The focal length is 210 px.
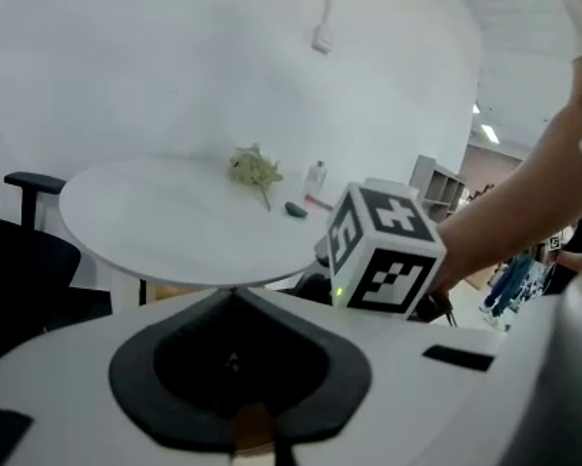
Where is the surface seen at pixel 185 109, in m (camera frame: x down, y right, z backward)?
(-0.422, -0.350, -0.595)

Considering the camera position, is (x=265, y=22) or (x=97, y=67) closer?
(x=97, y=67)

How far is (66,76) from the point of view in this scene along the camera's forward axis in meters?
0.325

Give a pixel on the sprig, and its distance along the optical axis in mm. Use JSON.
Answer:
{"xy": [255, 166], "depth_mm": 624}

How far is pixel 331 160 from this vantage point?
104.2cm

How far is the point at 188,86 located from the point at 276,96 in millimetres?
352

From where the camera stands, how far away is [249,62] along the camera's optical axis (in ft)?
2.067

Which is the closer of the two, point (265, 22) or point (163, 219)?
point (163, 219)

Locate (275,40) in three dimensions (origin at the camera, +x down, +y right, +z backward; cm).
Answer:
(-73.5, -2.0, -63.7)

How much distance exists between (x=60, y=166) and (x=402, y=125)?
1750mm

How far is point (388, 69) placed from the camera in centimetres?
99.4

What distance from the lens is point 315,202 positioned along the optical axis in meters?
0.635

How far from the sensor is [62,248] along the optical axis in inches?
17.78

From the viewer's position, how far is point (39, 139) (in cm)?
36.0

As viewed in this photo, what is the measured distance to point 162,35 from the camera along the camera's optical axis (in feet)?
1.421

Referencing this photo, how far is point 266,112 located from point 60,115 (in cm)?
76.5

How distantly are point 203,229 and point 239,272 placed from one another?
0.338ft

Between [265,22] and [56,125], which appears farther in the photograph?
[265,22]
